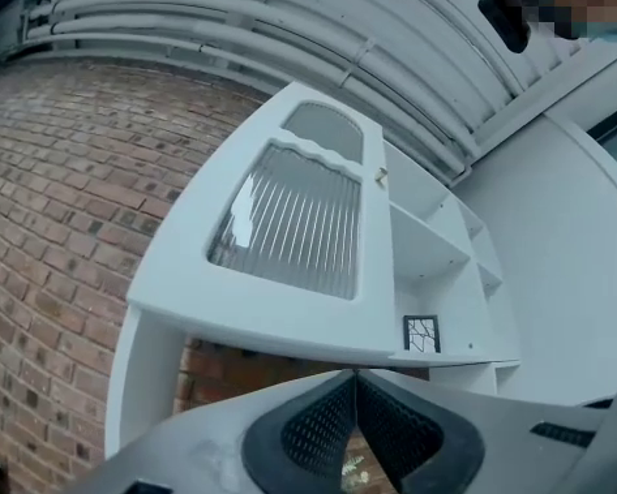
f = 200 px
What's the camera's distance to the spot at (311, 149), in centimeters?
about 33.6 centimeters

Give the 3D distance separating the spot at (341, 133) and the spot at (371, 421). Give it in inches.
about 19.8 inches

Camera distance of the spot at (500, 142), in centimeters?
about 98.6 centimeters

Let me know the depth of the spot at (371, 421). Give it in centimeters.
about 7.1 centimeters

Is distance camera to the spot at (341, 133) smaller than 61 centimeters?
yes

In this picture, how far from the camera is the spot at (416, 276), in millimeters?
about 625 millimeters

